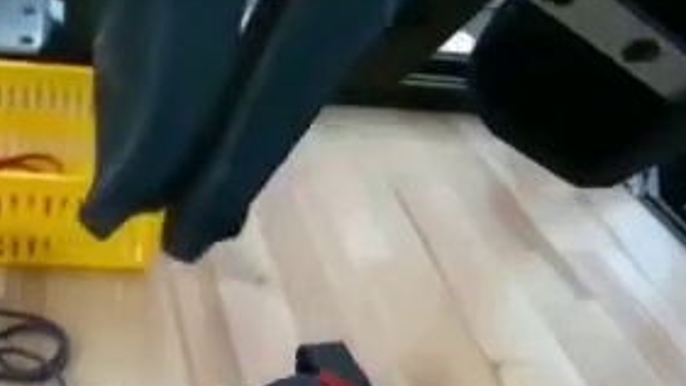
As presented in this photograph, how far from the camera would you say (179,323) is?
1.135 ft

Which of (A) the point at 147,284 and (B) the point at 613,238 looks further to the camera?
(B) the point at 613,238

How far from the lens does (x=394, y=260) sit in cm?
43.3

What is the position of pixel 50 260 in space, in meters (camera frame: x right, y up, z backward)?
(-0.136, -0.030, -0.352)

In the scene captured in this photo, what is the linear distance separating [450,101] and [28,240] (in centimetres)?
36.6

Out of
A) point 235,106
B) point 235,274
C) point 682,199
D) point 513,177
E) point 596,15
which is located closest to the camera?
point 235,106

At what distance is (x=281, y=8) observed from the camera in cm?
8.9

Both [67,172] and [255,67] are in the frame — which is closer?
[255,67]

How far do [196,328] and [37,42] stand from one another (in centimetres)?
26.6

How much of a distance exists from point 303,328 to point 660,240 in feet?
0.884

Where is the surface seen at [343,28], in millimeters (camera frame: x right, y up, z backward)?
(0, 18, -91)

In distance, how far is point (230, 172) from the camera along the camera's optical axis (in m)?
0.078

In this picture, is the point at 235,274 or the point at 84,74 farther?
the point at 84,74

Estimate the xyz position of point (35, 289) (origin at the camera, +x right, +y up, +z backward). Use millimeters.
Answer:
(-140, -43, -343)

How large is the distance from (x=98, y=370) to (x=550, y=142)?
0.711 feet

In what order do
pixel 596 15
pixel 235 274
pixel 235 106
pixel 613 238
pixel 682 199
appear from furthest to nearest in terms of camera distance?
pixel 682 199 → pixel 613 238 → pixel 235 274 → pixel 596 15 → pixel 235 106

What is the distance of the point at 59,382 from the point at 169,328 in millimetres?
58

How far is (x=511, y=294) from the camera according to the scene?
0.431m

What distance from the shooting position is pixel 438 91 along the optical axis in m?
0.615

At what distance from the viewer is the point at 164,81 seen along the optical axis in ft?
0.255

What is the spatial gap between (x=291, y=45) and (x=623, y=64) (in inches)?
3.55

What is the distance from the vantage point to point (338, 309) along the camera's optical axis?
0.385m

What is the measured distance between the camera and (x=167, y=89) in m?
0.077
